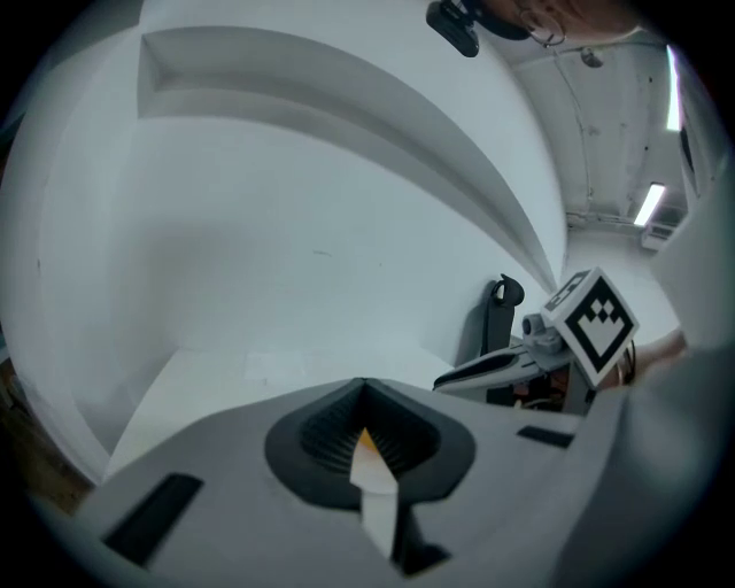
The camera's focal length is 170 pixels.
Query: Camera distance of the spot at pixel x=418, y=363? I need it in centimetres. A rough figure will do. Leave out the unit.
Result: 53
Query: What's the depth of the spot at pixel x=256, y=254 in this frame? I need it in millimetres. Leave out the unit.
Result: 340
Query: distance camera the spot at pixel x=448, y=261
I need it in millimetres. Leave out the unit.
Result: 632
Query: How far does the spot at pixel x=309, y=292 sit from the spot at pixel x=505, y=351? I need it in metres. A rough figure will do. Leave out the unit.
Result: 0.40
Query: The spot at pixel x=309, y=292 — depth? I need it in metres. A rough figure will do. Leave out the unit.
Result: 0.42
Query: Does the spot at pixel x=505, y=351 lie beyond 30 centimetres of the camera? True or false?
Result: False.
